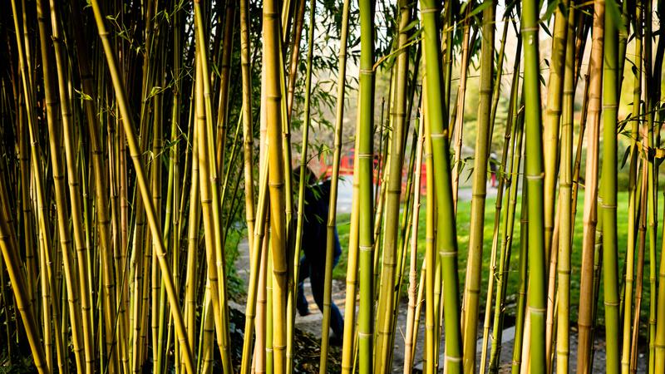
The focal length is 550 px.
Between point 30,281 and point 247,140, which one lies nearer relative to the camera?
point 247,140

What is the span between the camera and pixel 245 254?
5.75 meters

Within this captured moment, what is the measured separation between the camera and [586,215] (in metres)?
0.68

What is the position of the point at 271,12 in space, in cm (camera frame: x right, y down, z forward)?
(-8, -23, 73)

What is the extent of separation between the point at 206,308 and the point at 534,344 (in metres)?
0.67

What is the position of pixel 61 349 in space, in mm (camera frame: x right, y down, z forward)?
(-664, 398, 1343)

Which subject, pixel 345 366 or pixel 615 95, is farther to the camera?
pixel 345 366

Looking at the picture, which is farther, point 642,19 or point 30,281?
point 30,281

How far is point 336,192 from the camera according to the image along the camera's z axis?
3.13 feet

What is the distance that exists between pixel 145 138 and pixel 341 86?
57 centimetres

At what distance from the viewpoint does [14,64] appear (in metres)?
1.42

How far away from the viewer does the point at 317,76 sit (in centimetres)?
237

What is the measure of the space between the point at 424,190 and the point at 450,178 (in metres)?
6.71

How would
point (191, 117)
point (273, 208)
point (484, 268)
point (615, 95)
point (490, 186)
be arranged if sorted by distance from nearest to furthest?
point (615, 95) < point (273, 208) < point (191, 117) < point (484, 268) < point (490, 186)

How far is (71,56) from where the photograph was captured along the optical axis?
1.22 metres

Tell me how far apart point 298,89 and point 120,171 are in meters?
1.27

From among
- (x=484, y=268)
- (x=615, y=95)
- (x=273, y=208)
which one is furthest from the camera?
(x=484, y=268)

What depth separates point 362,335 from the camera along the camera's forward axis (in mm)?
801

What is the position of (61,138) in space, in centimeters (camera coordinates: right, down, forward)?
(-67, -12, 136)

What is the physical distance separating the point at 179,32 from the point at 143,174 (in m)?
0.42

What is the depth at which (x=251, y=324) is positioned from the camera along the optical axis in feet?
3.20

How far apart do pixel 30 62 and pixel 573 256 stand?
16.9 feet

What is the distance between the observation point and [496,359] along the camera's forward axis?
113 centimetres
